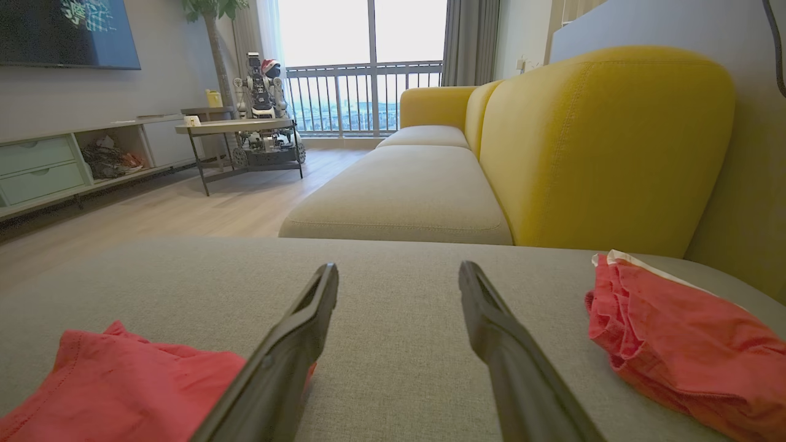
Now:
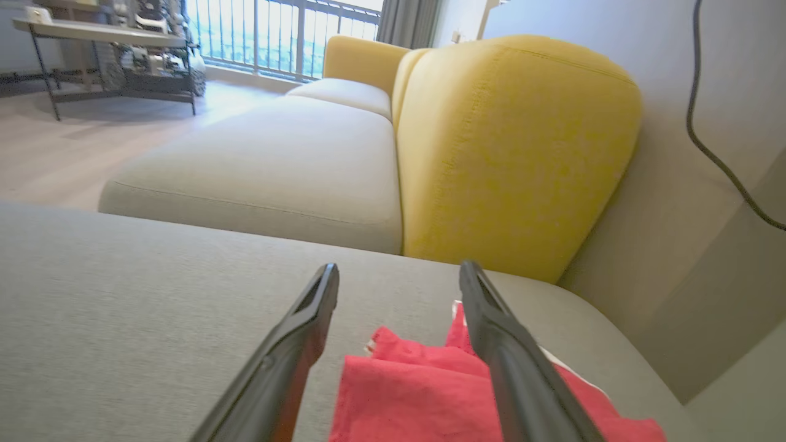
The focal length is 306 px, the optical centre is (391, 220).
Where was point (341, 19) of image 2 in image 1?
[408, 76]
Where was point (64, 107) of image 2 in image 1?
[211, 185]
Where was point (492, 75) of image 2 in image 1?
[582, 85]
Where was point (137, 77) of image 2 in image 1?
[255, 156]
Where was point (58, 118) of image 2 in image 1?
[207, 194]
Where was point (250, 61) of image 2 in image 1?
[336, 128]
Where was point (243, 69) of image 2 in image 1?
[331, 135]
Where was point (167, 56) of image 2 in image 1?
[275, 136]
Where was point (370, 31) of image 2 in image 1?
[435, 80]
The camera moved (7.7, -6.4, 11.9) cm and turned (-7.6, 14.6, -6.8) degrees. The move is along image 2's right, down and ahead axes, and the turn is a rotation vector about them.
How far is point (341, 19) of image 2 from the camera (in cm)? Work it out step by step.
Match in image 1: (408, 76)
Lens distortion: small
Corrected for the turn = (408, 76) rotated by (7.6, -14.6, 6.8) degrees = (349, 19)
Disparity in x = 349 − 341 = 8 px, too small to triangulate
Estimated depth ≈ 325.8 cm
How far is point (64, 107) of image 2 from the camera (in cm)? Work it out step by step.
Match in image 1: (211, 185)
Lens distortion: too large to triangulate
Estimated depth ≈ 173.9 cm
